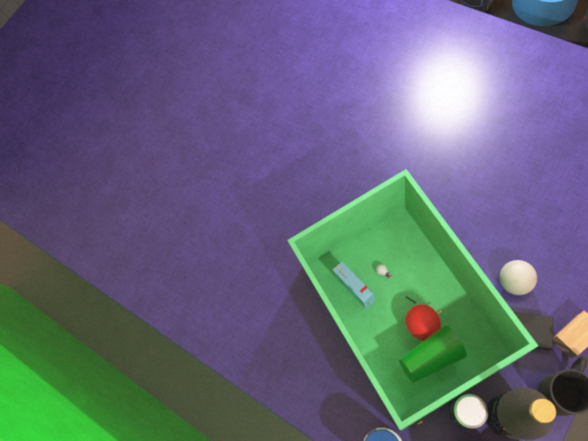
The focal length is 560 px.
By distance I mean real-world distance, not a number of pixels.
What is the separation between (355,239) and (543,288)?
1.254 feet

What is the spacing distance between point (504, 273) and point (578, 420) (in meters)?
0.871

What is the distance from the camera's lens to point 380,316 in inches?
44.19

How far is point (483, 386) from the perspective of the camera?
3.422 ft

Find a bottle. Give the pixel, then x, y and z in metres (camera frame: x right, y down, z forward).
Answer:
[520, 414], at (0.329, 0.282, 0.807)

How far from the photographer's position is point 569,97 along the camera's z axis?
1.214 metres

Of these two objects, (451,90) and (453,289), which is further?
(451,90)

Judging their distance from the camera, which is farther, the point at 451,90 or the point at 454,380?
the point at 451,90

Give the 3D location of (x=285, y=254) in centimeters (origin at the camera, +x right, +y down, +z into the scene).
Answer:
(-1.8, 7.4, 121.1)

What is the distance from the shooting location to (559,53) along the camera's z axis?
4.119 feet

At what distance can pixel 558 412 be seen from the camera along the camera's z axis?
952 mm

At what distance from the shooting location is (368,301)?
1.101 metres

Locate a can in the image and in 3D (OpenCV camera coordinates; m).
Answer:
[468,411], at (0.286, 0.314, 0.911)

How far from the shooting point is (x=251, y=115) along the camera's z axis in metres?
1.354

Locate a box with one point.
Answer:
(353, 284)

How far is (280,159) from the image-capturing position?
129.6cm

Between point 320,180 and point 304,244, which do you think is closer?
point 304,244

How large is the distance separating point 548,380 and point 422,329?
8.90 inches

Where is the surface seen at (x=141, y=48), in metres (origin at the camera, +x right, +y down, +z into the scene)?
(-0.411, -0.462, 1.496)

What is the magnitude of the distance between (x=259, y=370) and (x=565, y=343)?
1.908 ft
